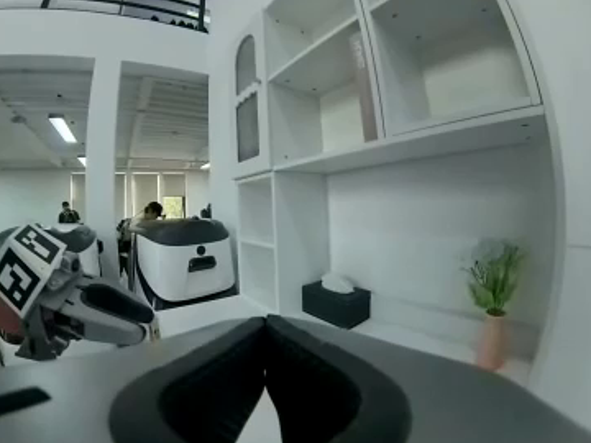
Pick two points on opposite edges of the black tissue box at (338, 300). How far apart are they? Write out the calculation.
Actual span ≈ 23.8 cm
Edges: (302, 286), (369, 313)
Span in pixels = sqrt((369 - 302)^2 + (313 - 286)^2) = 72 px
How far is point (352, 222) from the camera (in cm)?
82.8
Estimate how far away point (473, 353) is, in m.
0.43
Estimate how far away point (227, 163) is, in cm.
166.0
